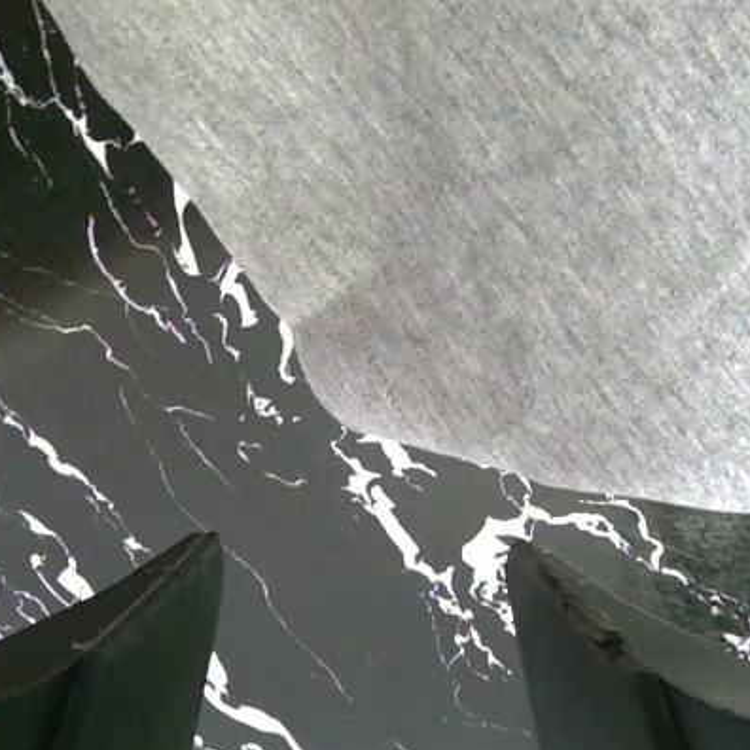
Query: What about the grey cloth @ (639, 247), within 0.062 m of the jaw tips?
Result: Nope
